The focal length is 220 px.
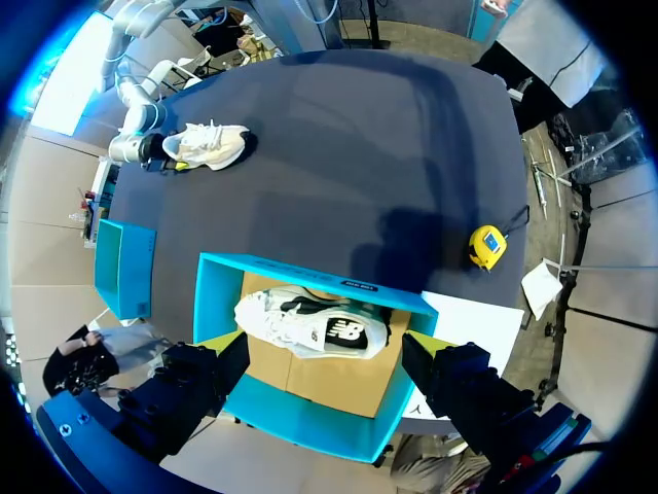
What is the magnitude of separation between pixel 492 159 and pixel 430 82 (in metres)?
0.247

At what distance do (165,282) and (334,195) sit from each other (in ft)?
1.878

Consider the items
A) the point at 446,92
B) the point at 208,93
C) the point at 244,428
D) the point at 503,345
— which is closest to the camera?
the point at 503,345

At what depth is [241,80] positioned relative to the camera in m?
0.514

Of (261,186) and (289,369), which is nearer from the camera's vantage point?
(289,369)

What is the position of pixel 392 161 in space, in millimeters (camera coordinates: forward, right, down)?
(394, 130, -181)

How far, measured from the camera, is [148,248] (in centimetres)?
53.7

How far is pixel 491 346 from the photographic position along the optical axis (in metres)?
0.322

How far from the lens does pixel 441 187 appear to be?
14.51 inches

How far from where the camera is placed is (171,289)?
0.527 meters

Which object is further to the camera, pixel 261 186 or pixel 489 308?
pixel 261 186

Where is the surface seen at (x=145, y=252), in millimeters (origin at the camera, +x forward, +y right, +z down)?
(525, -591, 2)

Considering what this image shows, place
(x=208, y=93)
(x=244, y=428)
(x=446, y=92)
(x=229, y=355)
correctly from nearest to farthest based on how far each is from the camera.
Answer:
(x=229, y=355) < (x=446, y=92) < (x=208, y=93) < (x=244, y=428)

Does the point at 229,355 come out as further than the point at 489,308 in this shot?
No

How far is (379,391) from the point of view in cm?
37.1

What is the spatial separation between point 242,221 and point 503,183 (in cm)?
59.0

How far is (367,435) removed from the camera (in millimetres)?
308

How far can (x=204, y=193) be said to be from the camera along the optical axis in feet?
1.660

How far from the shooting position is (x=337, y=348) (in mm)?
324

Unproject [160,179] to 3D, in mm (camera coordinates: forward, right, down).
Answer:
(574, -590, -257)

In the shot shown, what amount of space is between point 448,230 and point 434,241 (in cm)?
3.7

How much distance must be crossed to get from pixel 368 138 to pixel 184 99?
82.0cm

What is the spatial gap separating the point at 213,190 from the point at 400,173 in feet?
1.489
